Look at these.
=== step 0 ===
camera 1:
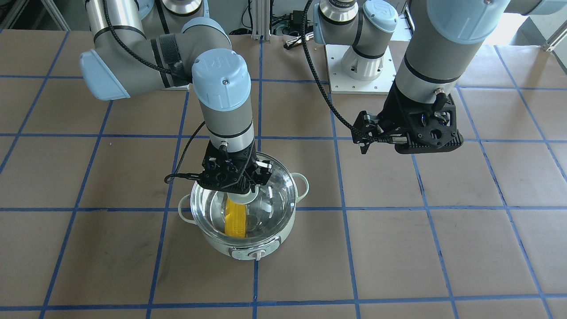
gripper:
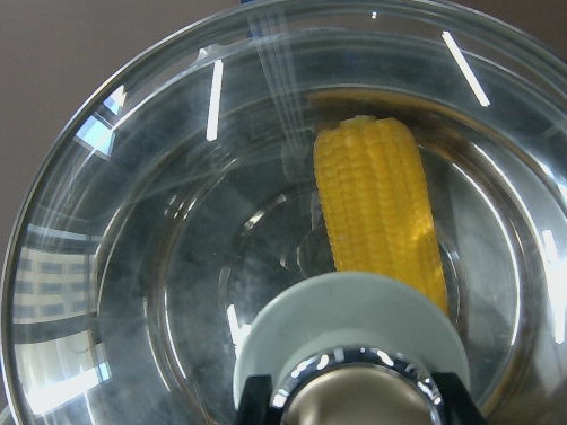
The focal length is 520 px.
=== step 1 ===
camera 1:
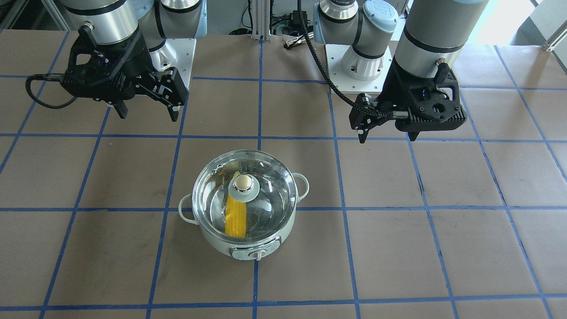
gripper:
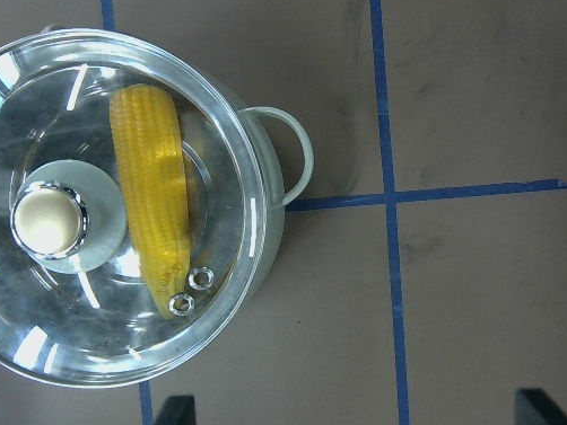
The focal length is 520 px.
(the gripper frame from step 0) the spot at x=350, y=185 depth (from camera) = 23 cm
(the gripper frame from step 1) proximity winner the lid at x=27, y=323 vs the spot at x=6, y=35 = The lid at x=27, y=323
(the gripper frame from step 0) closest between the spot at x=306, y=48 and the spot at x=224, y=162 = The spot at x=306, y=48
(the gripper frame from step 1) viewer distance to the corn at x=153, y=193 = 40 cm
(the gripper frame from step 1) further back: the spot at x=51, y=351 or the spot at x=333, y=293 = The spot at x=333, y=293
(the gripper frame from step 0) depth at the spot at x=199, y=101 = 22 cm
